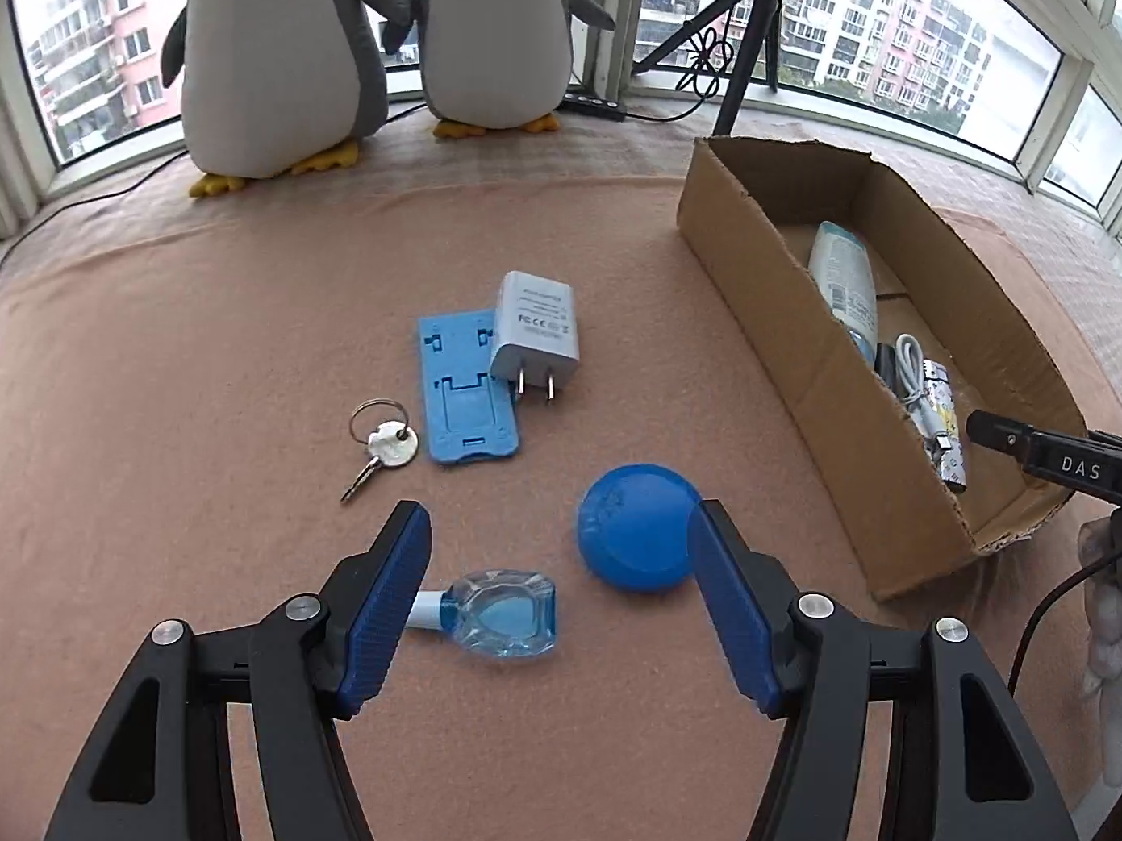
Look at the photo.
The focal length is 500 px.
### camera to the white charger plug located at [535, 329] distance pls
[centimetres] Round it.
around 20 cm

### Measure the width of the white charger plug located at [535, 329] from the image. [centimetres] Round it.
around 4 cm

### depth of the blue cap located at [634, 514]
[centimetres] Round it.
around 17 cm

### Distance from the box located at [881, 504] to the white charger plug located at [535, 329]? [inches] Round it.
around 6 in

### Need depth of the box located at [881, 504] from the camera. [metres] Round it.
around 0.16 m

